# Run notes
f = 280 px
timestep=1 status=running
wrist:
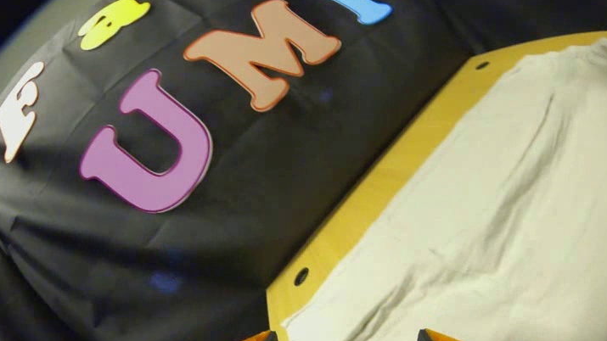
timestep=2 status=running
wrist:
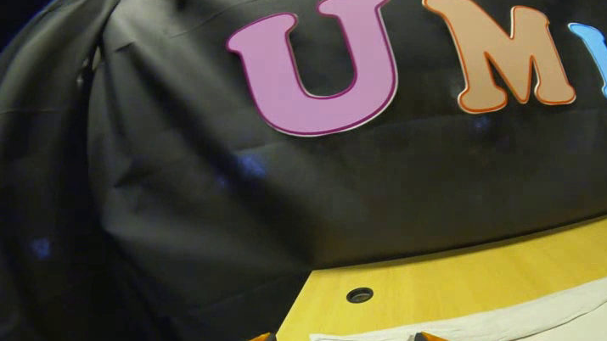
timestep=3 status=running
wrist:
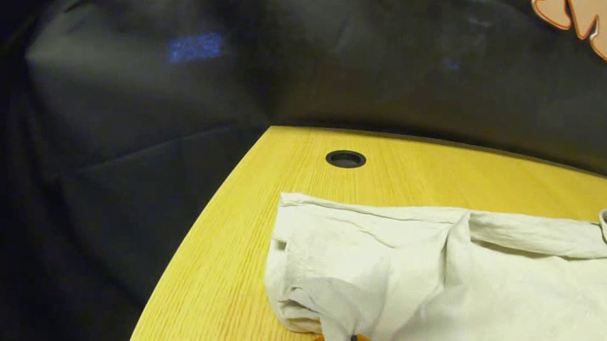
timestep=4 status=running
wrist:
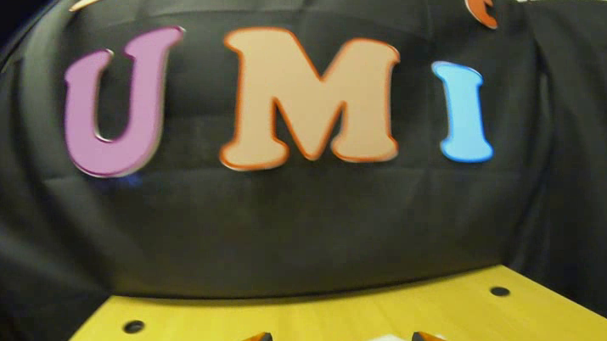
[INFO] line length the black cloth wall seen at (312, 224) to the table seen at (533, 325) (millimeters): 505
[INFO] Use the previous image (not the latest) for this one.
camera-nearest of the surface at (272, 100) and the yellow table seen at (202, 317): yellow table seen at (202, 317)
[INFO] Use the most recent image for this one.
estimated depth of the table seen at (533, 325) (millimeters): 292
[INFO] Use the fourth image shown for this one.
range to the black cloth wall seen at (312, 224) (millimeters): 491
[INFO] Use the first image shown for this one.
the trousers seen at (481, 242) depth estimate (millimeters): 236
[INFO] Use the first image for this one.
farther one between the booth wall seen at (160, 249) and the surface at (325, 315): booth wall seen at (160, 249)
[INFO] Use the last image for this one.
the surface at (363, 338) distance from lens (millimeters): 356
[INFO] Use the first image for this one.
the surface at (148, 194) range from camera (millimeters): 554
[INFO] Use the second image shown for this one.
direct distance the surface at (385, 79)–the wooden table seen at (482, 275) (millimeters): 445
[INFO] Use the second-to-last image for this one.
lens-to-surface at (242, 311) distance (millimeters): 151
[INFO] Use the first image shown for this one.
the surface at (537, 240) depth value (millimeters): 183
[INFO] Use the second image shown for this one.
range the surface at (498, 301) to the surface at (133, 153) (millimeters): 784
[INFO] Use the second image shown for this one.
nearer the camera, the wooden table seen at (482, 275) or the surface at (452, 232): wooden table seen at (482, 275)
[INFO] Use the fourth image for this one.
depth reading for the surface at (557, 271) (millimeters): 576
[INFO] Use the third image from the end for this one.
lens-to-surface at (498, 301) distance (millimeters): 291
